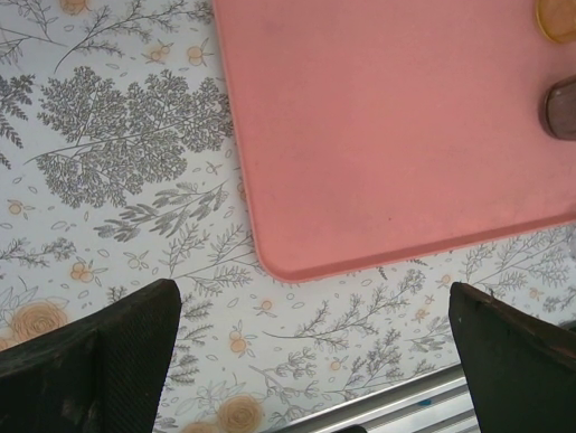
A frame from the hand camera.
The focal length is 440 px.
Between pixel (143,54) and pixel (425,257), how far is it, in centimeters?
roughly 30.3 centimeters
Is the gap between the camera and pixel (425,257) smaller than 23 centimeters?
no
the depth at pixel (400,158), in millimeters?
roughly 399 millimeters
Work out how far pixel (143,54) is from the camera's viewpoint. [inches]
roughly 13.9 inches
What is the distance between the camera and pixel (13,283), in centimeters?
roughly 34.4 centimeters
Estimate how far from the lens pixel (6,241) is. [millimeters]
roughly 341 millimeters
